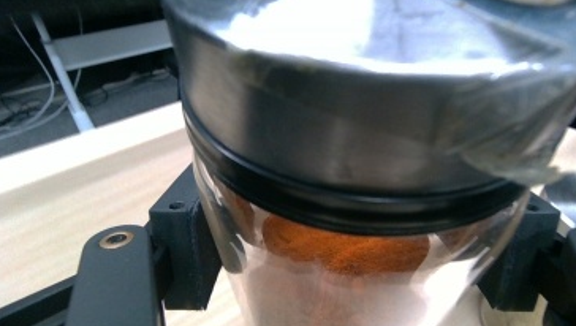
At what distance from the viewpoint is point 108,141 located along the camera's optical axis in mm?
360

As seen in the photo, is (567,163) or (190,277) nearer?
(190,277)

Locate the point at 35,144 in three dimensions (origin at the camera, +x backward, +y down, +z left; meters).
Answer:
(-1.513, -0.079, 1.072)

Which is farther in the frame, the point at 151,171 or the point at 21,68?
the point at 21,68

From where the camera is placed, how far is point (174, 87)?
193.4 cm

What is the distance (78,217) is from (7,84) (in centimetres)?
191.3

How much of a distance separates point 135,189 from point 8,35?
6.132ft

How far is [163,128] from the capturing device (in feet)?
1.236

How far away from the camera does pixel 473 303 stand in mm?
198

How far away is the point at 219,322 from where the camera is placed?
0.199 meters

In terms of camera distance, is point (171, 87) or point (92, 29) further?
point (171, 87)

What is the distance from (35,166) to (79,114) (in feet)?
4.922

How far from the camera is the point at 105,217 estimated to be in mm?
272

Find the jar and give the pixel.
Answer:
[352, 227]

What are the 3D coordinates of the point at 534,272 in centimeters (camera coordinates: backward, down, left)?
(-7.3, 2.5, -5.5)

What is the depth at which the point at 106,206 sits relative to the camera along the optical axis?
28.1 centimetres

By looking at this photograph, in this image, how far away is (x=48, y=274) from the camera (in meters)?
0.232

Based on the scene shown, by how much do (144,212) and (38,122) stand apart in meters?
1.770
